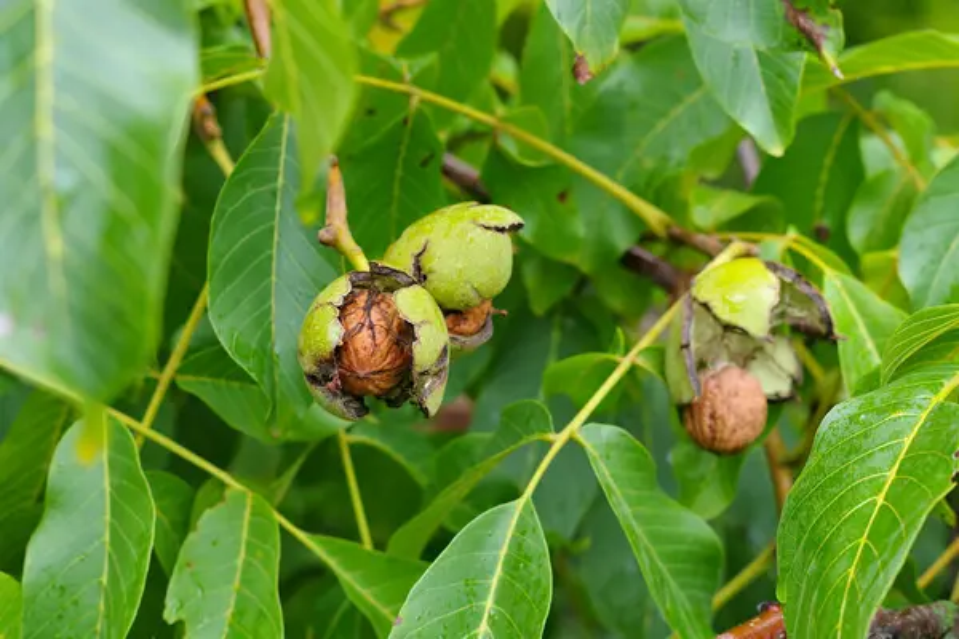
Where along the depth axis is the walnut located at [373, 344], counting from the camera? 523 millimetres
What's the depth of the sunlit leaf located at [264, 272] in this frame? 572 millimetres
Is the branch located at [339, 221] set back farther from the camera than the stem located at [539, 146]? No
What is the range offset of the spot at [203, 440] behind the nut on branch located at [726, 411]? 126 millimetres
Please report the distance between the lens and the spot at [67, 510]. 547 millimetres
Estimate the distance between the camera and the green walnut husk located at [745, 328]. 605 millimetres
